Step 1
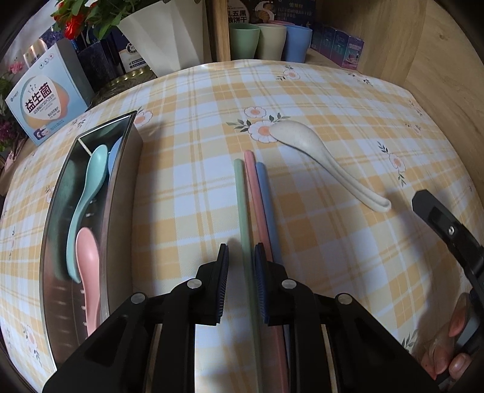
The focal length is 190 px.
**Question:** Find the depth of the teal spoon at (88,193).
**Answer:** 14.2 cm

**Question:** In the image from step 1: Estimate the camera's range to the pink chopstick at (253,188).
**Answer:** 15.5 cm

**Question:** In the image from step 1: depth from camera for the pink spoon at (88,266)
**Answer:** 10.9 cm

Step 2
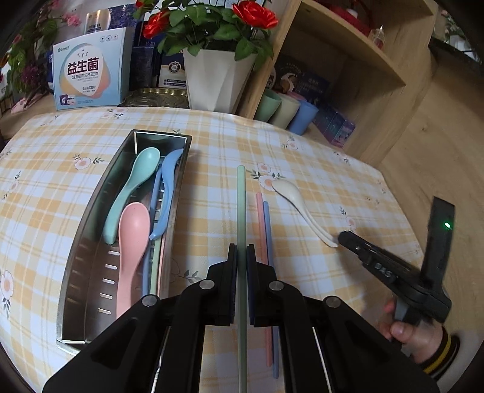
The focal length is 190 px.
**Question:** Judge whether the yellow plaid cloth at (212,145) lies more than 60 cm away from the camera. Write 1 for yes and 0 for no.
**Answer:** 0

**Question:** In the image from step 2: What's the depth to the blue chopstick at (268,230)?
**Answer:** 23.7 cm

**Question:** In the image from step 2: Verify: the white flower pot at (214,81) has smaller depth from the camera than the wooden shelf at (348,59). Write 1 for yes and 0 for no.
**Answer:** 1

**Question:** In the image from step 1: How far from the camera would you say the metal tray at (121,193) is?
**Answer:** 12.6 cm

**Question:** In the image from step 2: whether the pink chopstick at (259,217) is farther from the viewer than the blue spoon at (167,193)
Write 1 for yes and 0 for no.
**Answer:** 1

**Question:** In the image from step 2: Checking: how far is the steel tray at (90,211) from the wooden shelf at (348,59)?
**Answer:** 93.8 cm

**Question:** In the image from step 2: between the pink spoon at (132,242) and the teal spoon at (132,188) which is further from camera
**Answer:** the teal spoon

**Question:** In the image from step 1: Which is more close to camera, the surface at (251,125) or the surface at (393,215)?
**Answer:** the surface at (393,215)

